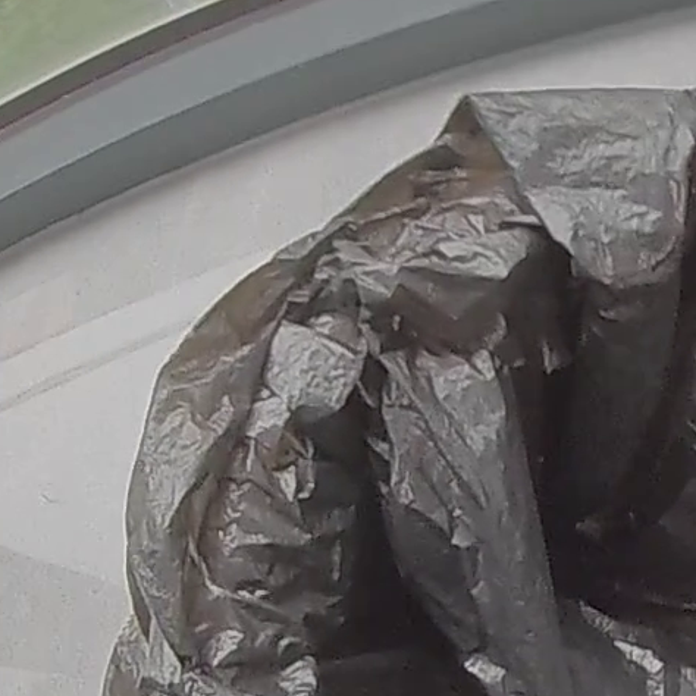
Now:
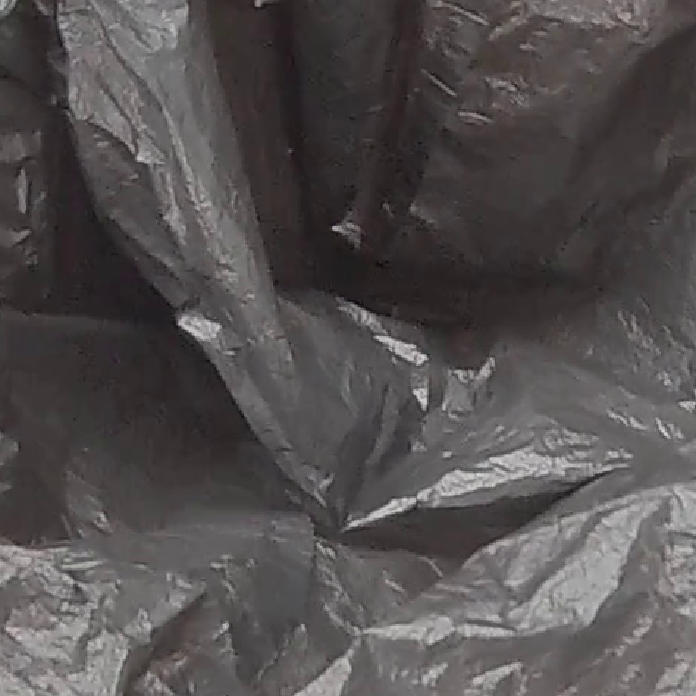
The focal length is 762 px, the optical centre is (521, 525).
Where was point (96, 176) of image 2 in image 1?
[406, 546]
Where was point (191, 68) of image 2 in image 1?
[508, 467]
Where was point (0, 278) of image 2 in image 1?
[316, 642]
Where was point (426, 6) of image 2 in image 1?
out of view
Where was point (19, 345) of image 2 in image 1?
[330, 690]
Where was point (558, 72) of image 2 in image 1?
out of view
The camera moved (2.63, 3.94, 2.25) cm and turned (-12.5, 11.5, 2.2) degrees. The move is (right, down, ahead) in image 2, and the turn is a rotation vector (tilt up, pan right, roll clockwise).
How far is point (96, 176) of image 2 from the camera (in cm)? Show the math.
In image 1: (406, 546)
Lens distortion: too large to triangulate
Depth by eye ≈ 12.5 cm
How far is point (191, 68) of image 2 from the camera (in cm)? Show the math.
In image 1: (508, 467)
Lens distortion: too large to triangulate
Depth by eye ≈ 11.8 cm
